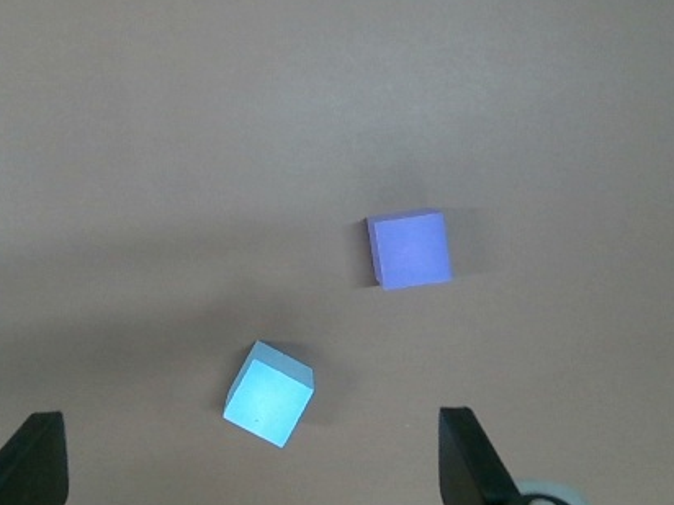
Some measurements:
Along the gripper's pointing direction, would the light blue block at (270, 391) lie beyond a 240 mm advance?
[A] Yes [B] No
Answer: A
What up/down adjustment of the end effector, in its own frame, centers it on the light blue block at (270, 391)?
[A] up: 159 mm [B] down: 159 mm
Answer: B
